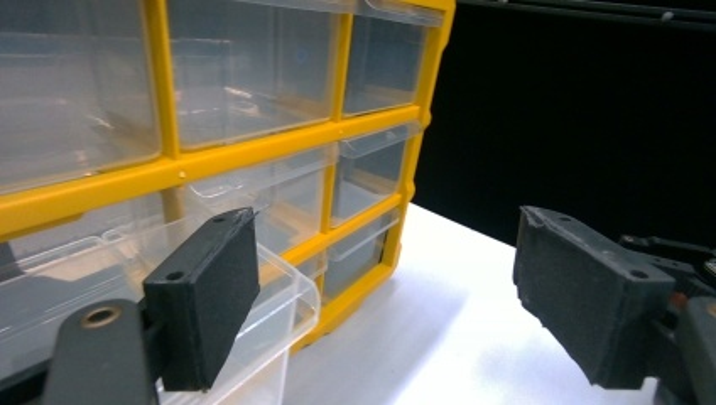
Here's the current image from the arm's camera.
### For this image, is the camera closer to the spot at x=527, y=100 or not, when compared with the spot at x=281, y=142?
Nope

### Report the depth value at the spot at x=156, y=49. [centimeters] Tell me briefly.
The spot at x=156, y=49 sits about 15.1 centimeters away.

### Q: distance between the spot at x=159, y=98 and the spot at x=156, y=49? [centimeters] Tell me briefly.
Approximately 2.0 centimeters.

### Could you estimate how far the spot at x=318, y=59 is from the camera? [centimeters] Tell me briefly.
Approximately 23.2 centimeters.

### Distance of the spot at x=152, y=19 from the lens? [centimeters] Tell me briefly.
About 14.6 centimeters from the camera.

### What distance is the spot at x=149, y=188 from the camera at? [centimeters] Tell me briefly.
The spot at x=149, y=188 sits about 16.6 centimeters away.

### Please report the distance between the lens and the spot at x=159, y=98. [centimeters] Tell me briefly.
It's about 16.1 centimeters away.

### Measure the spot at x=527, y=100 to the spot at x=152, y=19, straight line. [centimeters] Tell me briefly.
Approximately 105.2 centimeters.

